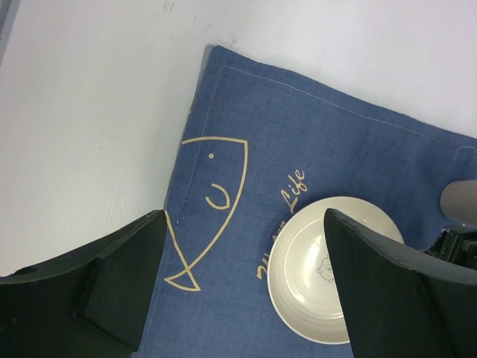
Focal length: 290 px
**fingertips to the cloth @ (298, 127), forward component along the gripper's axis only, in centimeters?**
23 cm

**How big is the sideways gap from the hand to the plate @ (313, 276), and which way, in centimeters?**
Right: 10 cm

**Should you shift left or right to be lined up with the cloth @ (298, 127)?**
Right

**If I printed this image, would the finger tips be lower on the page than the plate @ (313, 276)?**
No

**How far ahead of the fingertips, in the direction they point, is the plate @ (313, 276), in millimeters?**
77 mm

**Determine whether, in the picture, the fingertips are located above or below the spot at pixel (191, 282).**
Above

